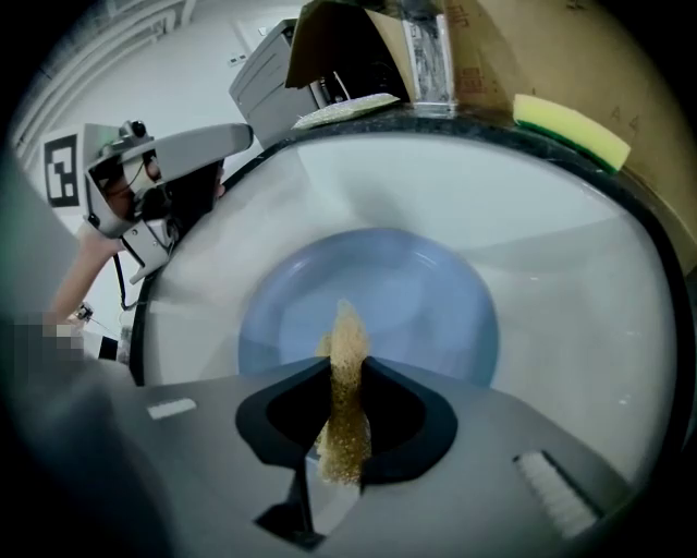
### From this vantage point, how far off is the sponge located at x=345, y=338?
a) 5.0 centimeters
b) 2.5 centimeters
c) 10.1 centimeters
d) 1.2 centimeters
c)

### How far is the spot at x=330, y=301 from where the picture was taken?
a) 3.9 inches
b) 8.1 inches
b)

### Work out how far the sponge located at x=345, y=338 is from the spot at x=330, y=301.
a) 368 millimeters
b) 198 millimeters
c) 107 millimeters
c)

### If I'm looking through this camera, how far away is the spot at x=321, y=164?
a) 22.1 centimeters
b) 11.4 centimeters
a)

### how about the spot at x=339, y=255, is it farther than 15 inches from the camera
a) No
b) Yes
a)

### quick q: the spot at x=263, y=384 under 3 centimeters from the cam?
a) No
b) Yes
a)

